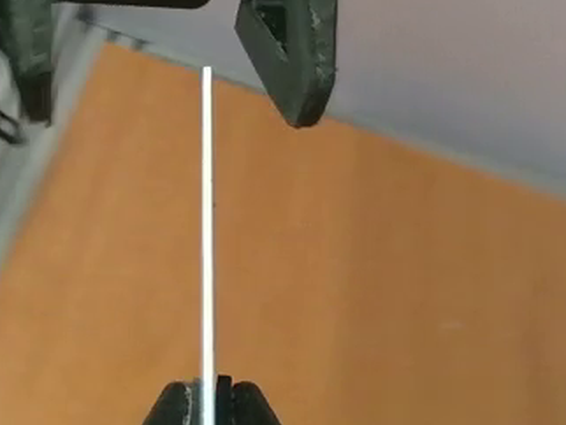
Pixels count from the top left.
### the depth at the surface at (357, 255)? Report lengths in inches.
25.7 inches

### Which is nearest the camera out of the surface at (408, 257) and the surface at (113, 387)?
The surface at (113, 387)

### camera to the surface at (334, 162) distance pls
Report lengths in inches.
27.7 inches

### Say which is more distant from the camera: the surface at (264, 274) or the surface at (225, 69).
The surface at (225, 69)

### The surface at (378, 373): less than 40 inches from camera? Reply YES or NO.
YES

